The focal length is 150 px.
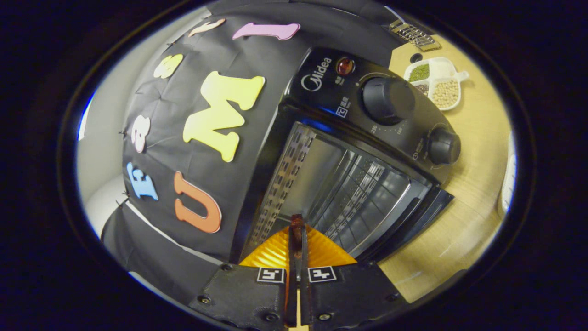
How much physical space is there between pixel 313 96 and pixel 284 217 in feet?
1.069

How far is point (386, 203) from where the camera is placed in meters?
0.148

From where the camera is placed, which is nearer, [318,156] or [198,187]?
[318,156]

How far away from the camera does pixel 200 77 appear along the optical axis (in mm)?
396

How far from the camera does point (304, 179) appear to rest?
1.059 feet

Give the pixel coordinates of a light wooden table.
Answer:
(473, 151)

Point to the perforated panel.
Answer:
(282, 184)

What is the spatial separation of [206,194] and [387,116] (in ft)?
2.032

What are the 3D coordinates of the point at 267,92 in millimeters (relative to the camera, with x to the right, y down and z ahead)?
(-101, -282, 416)

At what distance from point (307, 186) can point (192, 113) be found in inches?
21.37

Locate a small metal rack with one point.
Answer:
[413, 34]

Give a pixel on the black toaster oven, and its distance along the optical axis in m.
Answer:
(321, 92), 0.072 m

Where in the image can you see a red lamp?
(344, 65)

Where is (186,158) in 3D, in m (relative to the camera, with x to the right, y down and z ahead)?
(-0.453, -0.045, 0.473)

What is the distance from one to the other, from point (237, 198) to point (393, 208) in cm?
50.1

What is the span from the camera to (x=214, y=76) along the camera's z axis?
0.398 metres

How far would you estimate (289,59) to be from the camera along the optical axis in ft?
1.231

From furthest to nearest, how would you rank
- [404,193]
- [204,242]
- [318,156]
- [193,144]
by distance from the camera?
1. [204,242]
2. [193,144]
3. [318,156]
4. [404,193]

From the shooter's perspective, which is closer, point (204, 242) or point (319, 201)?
point (319, 201)

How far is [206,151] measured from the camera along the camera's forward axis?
467 millimetres

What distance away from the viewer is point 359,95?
0.234ft

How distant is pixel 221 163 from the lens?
18.70 inches
